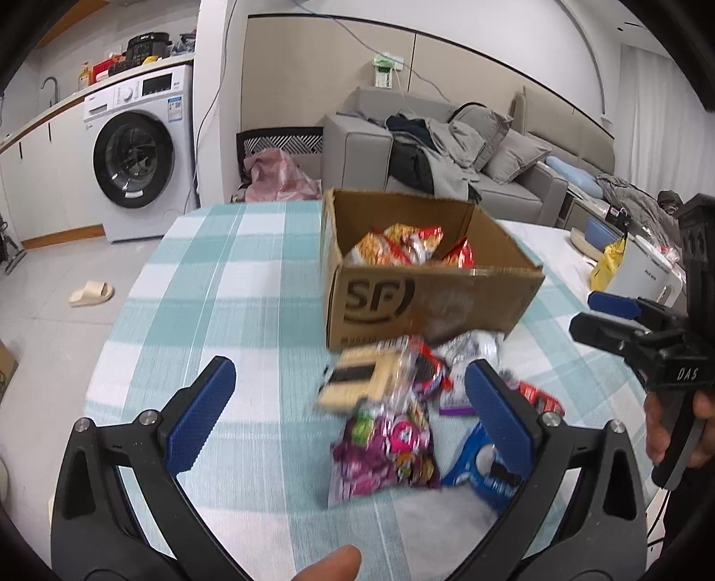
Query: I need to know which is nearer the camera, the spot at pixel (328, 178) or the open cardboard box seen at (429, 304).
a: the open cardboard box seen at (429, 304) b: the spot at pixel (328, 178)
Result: a
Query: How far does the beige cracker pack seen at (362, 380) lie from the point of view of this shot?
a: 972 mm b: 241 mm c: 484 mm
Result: b
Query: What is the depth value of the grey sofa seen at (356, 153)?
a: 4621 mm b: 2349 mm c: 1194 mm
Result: c
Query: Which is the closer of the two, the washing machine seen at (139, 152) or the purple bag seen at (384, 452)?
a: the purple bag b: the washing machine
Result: a
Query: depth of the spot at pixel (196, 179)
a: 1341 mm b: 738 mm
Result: a
